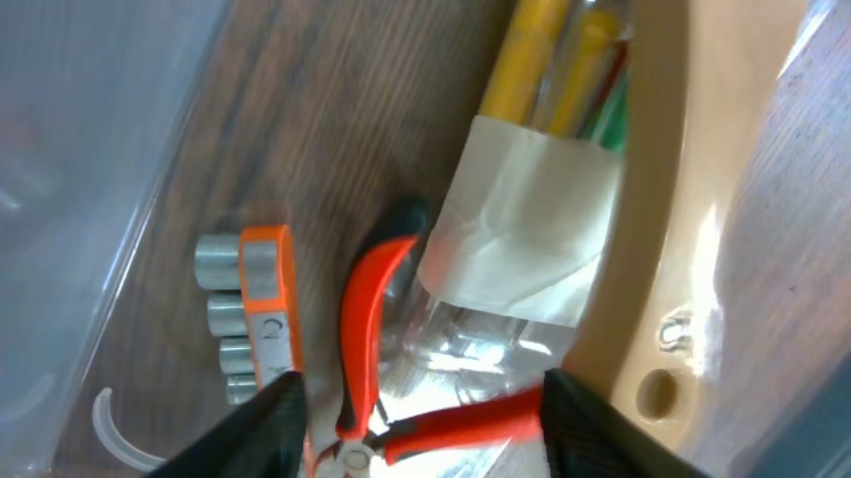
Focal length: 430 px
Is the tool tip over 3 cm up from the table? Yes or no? Yes.
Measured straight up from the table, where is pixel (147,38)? 0.0 cm.
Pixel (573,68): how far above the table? 2.2 cm.
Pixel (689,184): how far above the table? 6.7 cm.
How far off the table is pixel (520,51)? 1.7 cm.
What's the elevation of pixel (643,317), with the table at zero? 7.3 cm.
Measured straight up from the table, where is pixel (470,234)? 2.7 cm.
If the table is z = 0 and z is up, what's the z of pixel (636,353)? 7.5 cm.
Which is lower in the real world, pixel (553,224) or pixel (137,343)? Pixel (137,343).
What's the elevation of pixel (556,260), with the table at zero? 3.6 cm.
